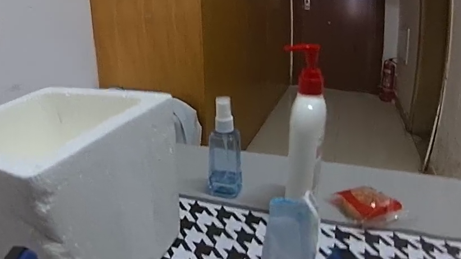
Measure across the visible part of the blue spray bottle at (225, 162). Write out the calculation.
Actual size ≈ 13.3 cm
Edge pixels: (225, 96), (225, 198)
Size in the image = 198 - 96 = 102 px
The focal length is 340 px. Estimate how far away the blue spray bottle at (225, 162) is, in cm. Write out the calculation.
Depth = focal length · actual size / size in the image = 340 · 13.3 / 102 = 44.3 cm
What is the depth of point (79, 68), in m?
1.59
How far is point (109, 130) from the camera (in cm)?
24.2
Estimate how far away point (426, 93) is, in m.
2.17
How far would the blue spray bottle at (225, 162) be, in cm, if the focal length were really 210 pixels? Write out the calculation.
Depth = focal length · actual size / size in the image = 210 · 13.3 / 102 = 27.4 cm
